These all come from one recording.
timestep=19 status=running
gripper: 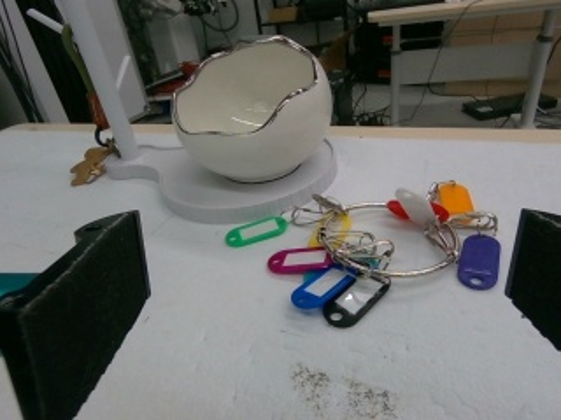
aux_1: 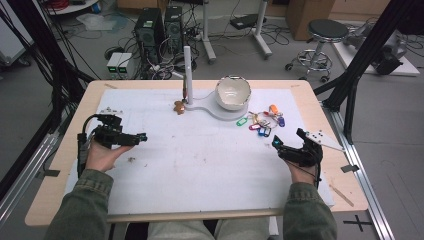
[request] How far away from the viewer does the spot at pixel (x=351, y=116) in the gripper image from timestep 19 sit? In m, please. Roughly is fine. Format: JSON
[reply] {"result_m": 1.9}
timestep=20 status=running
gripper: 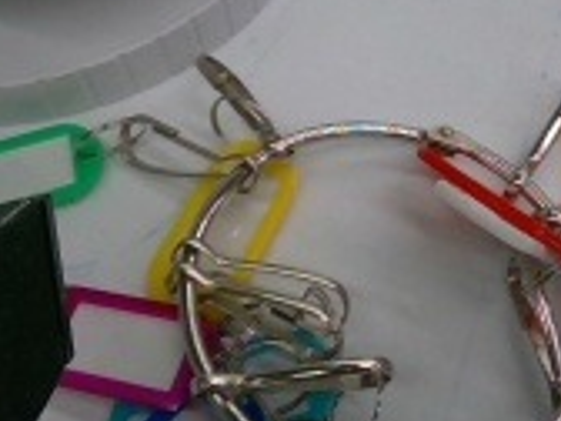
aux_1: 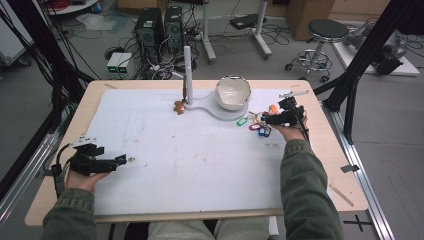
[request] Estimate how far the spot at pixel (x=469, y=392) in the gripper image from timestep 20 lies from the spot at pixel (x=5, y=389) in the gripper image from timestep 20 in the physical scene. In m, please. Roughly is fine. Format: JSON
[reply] {"result_m": 0.1}
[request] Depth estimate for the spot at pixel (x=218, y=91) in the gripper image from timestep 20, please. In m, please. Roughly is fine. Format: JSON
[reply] {"result_m": 0.2}
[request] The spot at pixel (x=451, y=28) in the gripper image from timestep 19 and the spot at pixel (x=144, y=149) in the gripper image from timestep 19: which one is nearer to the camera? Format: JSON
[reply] {"result": "spot at pixel (x=144, y=149) in the gripper image from timestep 19"}
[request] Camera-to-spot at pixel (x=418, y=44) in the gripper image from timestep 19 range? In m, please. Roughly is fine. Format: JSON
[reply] {"result_m": 2.1}
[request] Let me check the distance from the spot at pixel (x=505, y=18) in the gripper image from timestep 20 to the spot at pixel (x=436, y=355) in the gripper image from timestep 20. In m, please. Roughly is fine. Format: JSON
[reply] {"result_m": 0.1}
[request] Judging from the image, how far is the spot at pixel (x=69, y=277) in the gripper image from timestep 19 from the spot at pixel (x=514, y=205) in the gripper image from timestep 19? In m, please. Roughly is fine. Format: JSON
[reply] {"result_m": 0.3}
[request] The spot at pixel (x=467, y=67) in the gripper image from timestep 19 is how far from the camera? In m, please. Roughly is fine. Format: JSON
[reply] {"result_m": 1.8}
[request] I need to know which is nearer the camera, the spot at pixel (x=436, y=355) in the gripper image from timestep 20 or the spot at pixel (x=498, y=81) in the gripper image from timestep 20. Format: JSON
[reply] {"result": "spot at pixel (x=436, y=355) in the gripper image from timestep 20"}
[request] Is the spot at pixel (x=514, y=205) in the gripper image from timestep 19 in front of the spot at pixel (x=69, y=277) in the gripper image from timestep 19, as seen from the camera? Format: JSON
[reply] {"result": false}
